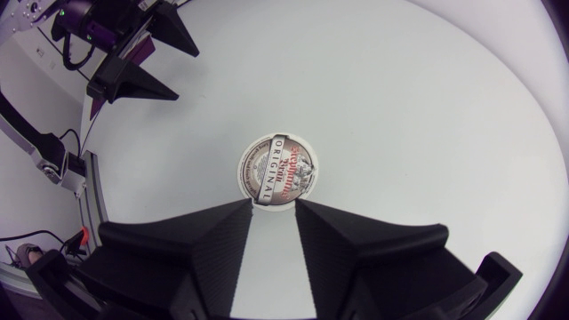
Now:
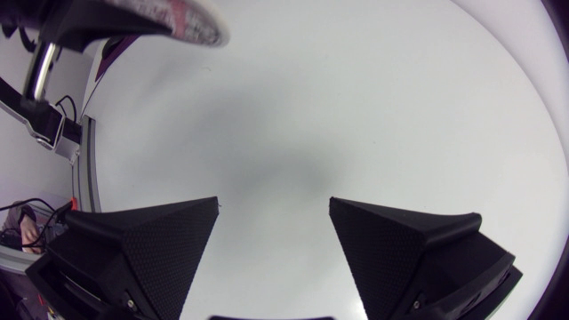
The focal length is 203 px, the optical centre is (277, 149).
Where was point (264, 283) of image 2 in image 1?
[281, 269]
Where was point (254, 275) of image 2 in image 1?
[271, 263]
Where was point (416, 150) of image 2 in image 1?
[389, 133]
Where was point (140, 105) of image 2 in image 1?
[141, 135]
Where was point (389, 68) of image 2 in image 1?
[356, 73]
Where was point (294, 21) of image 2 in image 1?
[272, 47]
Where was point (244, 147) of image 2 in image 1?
[245, 155]
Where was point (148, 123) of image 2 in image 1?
[152, 149]
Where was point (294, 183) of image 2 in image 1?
[292, 176]
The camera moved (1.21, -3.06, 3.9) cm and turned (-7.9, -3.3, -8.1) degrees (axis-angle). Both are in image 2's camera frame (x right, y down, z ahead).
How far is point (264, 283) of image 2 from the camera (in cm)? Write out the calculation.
Match in image 1: (281, 269)
Lens distortion: too large to triangulate
Estimated depth ≈ 17.0 cm
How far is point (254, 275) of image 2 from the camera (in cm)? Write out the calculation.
Match in image 1: (271, 263)
Lens distortion: too large to triangulate
Estimated depth ≈ 17.5 cm
